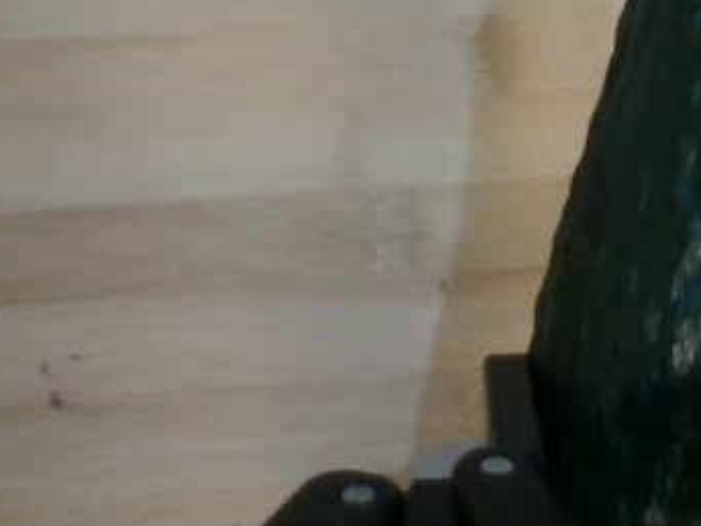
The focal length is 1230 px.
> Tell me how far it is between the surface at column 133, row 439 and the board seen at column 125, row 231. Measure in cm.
Approx. 5.3cm.
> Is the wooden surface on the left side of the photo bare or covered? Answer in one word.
Bare
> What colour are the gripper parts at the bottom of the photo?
Black with grey spots
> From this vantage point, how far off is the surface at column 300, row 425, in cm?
Approx. 29.8cm.
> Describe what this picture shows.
A close view of a pale wooden surface with a large, dark green, bumpy-skinned object on the right and black gripper parts at the bottom.
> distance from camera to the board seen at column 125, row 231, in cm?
Approx. 31.6cm.
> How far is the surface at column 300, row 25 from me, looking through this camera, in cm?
Approx. 33.5cm.
